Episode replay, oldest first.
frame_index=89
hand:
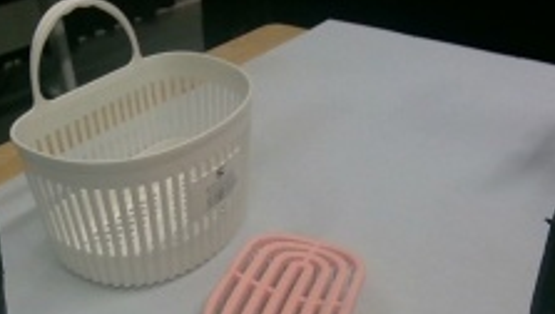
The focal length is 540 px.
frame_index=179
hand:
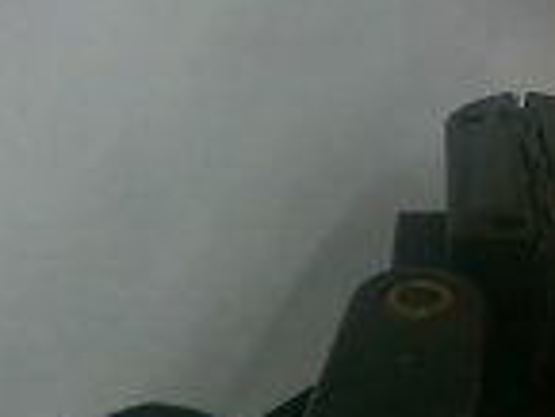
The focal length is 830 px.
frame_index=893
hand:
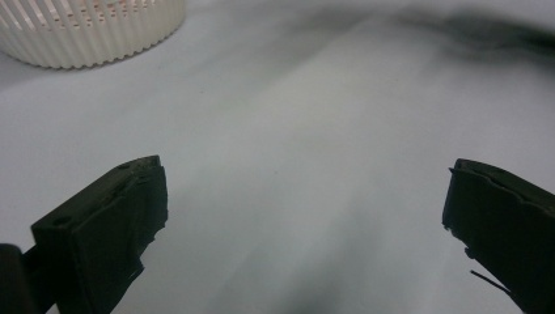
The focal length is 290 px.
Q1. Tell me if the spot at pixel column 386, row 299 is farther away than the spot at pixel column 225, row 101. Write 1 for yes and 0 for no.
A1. 0

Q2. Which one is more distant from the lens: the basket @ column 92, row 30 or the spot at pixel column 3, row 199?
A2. basket @ column 92, row 30

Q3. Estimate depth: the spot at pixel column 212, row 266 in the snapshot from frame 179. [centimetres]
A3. 14.3

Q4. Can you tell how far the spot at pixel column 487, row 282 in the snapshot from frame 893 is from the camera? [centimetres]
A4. 14.3

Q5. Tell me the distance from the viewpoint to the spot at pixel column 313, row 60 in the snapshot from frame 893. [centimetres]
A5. 24.4

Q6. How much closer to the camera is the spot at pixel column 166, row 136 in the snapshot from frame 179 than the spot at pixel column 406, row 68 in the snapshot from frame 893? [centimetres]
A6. 10.3

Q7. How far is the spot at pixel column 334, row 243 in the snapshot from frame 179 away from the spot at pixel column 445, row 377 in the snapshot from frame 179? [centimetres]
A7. 7.4

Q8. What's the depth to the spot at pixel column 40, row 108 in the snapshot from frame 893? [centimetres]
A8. 18.1

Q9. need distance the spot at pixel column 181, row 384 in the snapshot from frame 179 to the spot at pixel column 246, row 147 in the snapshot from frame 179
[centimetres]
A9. 4.0

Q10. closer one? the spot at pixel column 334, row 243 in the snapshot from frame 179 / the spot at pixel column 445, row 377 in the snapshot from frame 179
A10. spot at pixel column 445, row 377 in the snapshot from frame 179

